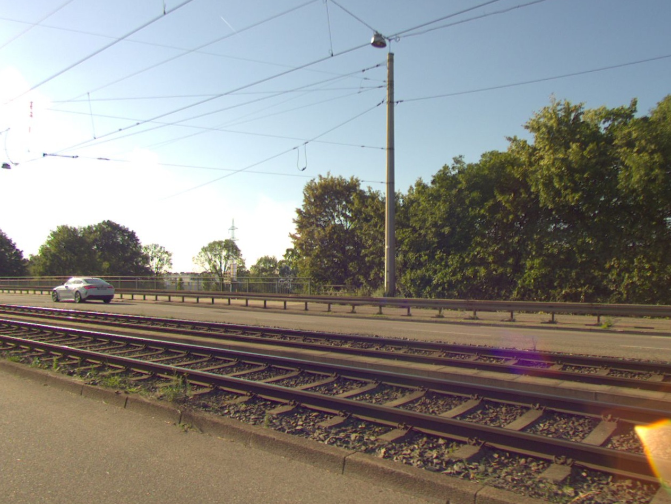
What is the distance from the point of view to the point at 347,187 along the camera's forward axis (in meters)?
33.1

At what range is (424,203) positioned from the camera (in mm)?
26840

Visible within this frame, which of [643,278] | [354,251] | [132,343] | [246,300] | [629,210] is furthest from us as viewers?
[354,251]

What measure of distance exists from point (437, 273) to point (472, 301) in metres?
2.14

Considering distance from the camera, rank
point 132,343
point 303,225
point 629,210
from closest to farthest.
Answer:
point 132,343 < point 629,210 < point 303,225

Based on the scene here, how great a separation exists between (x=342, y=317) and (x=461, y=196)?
7799 millimetres

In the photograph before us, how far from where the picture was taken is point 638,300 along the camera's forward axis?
19015 mm

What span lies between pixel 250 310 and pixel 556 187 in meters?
14.8

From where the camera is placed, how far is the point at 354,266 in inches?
1291

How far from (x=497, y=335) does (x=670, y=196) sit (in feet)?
30.5

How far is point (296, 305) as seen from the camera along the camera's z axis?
28.1 meters

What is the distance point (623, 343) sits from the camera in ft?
41.4

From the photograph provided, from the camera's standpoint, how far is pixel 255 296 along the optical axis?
997 inches

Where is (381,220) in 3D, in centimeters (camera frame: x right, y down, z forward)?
(244, -162, 2824)

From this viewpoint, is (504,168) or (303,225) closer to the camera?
(504,168)

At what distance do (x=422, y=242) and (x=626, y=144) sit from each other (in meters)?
9.25

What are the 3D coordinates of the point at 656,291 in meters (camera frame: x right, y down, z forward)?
(11.27, 1.33, 18.73)

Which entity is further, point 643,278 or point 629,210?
point 629,210

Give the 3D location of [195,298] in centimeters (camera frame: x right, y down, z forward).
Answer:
(-751, 243, 2822)

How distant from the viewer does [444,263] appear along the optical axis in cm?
2406

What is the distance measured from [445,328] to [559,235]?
7.09 m

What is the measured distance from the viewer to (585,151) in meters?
22.3

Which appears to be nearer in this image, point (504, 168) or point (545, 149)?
point (545, 149)
